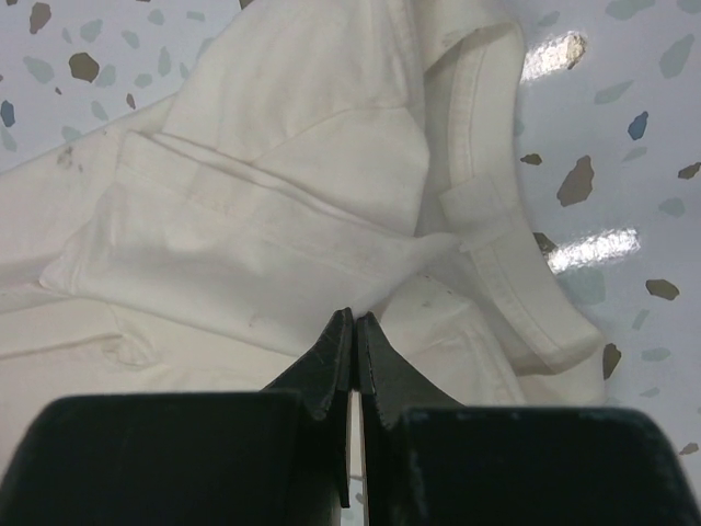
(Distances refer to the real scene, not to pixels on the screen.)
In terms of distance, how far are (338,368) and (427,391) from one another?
0.020 m

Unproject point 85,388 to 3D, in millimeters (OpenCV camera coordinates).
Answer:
(-198, 86, 309)

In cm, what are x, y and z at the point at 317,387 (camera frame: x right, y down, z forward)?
(-0.8, 2.2, 8.2)

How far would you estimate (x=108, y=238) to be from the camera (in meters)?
0.233

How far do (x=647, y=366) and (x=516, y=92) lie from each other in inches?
5.58

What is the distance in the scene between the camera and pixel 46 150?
269mm

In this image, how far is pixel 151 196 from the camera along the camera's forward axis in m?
0.220

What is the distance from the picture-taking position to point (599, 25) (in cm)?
17.3

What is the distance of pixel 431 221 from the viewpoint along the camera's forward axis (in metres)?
0.211

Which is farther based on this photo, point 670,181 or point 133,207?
point 133,207

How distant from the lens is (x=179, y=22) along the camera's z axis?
0.222m

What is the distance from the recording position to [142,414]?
33mm

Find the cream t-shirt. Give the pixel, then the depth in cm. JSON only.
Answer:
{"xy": [275, 164], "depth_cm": 20.1}

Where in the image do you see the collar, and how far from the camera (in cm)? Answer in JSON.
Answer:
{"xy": [493, 219], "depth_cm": 20.3}

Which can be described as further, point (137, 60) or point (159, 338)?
point (159, 338)

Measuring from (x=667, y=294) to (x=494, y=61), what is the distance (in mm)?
129

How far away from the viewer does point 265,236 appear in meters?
0.203

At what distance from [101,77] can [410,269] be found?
0.211 m

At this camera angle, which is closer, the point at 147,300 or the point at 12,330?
the point at 147,300
